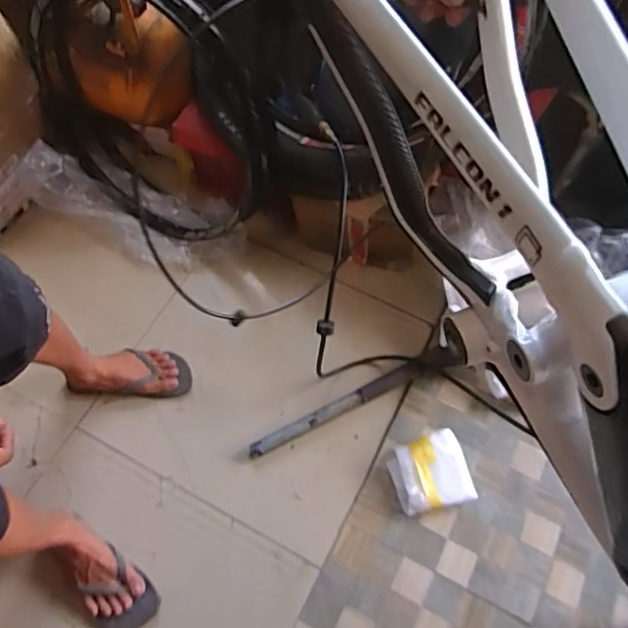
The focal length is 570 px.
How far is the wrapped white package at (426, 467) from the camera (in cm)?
117.6
